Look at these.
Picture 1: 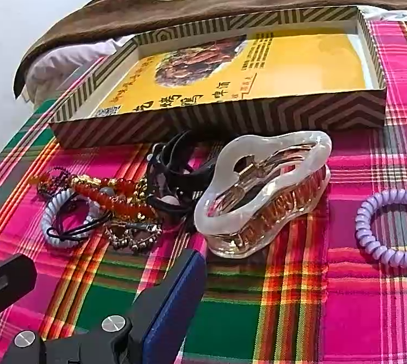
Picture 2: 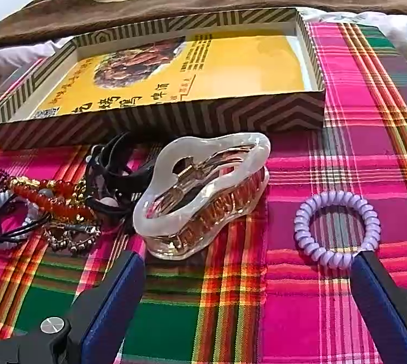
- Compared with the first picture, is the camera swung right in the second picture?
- Yes
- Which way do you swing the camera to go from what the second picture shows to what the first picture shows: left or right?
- Left
